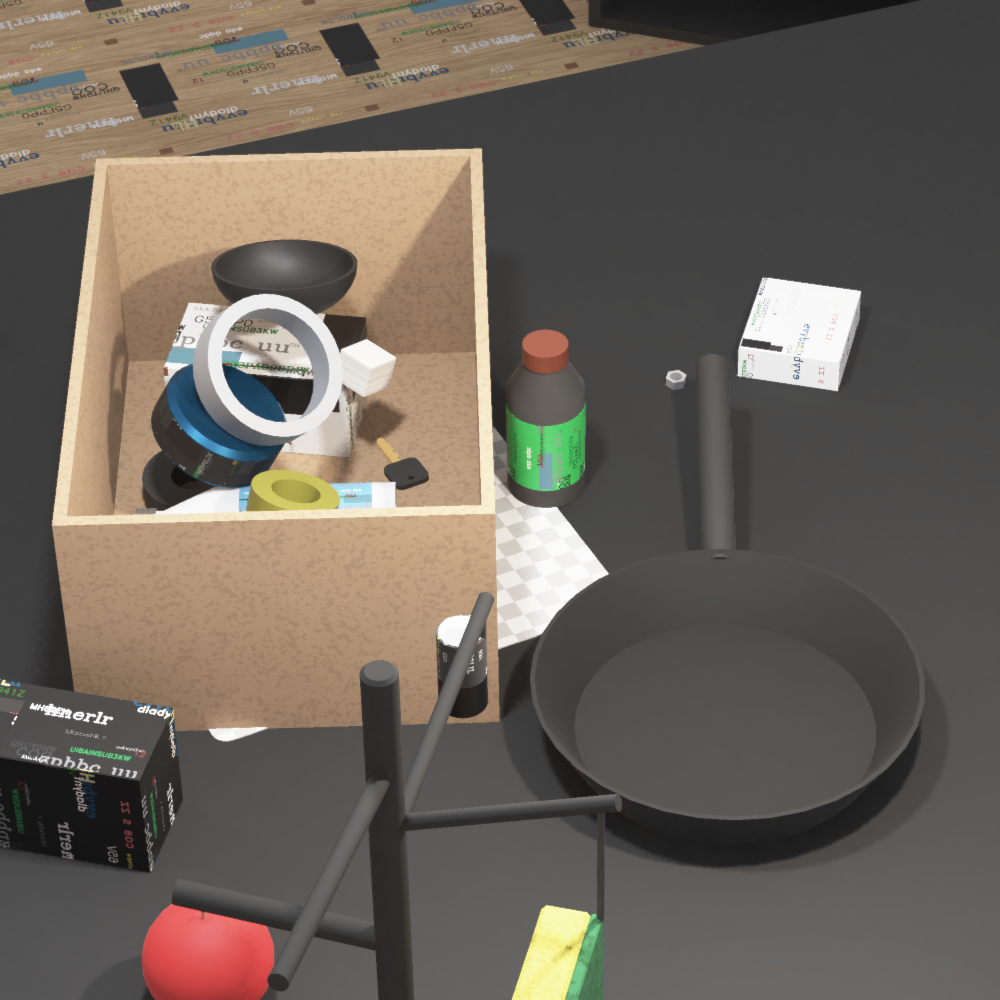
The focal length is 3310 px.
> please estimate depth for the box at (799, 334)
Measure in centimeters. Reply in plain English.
I'd estimate 230 cm.
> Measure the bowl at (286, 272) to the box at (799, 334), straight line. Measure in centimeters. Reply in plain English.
Approximately 36 cm.
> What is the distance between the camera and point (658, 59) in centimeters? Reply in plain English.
The depth is 263 cm.
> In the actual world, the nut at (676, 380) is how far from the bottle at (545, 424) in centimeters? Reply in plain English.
17 cm
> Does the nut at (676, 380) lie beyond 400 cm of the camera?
no
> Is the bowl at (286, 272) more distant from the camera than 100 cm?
yes
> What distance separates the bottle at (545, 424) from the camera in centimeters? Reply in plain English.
Depth: 216 cm.
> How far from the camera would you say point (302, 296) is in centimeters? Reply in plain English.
About 215 cm from the camera.
